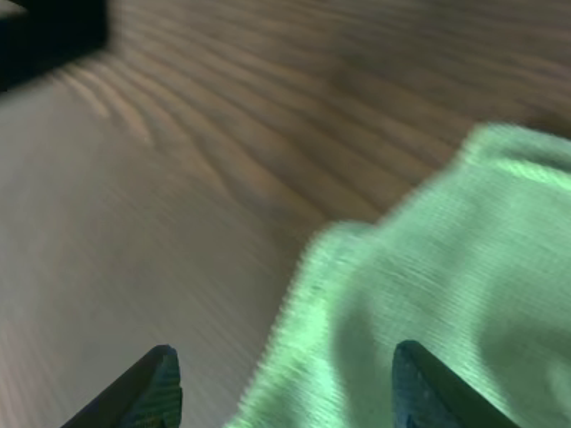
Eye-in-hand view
[request] is the point at 361,275 closer than 33 cm to the camera
Return JSON.
[reply] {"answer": true}
[request] What's the camera depth reading for the point at 548,15? Report lengths in cm. Return JSON.
[reply] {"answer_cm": 16.8}
[request] distance camera the point at 6,338
Report lengths in cm. Return JSON.
[reply] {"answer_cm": 29.1}
[request] Which of the two, the point at 553,22 or the point at 405,342, is further from the camera? Return JSON.
[reply] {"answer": "point at 553,22"}
[request] If I drew a straight line from the point at 189,242 to the point at 6,338, how long would it be? Report lengths in cm. Return JSON.
[reply] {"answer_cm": 15.8}
[request] How far away from the viewer does the point at 189,242 sit? Report lengths in cm. Return JSON.
[reply] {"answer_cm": 22.9}
[request] what is distance of the point at 321,70 to the camera
Report lengths in cm. Return JSON.
[reply] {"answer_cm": 21.9}
